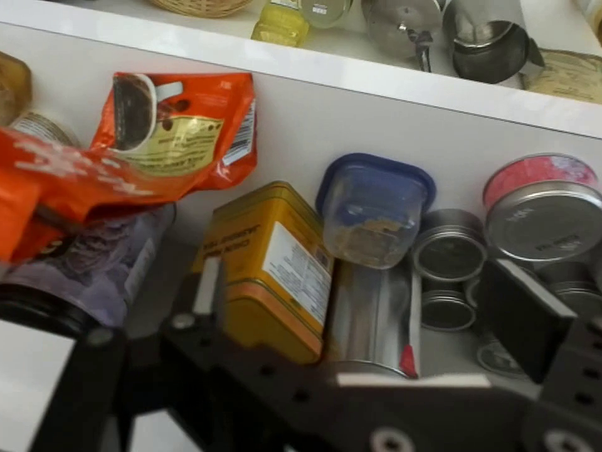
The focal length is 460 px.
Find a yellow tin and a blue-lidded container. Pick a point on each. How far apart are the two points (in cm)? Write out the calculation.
Yellow tin: pixel (269, 276), depth ≈ 29.9 cm
Blue-lidded container: pixel (375, 206), depth ≈ 30.5 cm
Offset in the image plane ≈ 8.4 cm
Depth offset = 30.5 − 29.9 = 0.6 cm
Total distance = √(offset in the image plane² + depth offset²) = √(8.4² + 0.6²) = 8.4 cm
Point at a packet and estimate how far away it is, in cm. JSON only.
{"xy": [175, 141], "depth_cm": 28.1}
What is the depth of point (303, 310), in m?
0.309
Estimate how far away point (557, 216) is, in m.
0.293
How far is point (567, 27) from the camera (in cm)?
67.4
